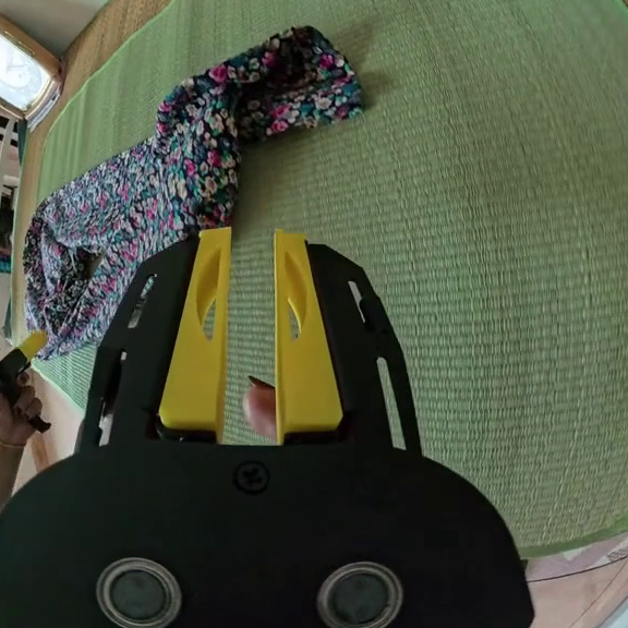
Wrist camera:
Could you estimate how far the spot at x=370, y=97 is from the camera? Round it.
18 cm

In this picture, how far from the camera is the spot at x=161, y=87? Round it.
28 cm

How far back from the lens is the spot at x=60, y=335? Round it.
40 cm

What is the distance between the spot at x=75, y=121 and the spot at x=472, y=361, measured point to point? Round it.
73 cm

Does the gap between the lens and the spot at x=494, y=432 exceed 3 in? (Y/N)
Y

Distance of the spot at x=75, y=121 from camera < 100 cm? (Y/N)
Y

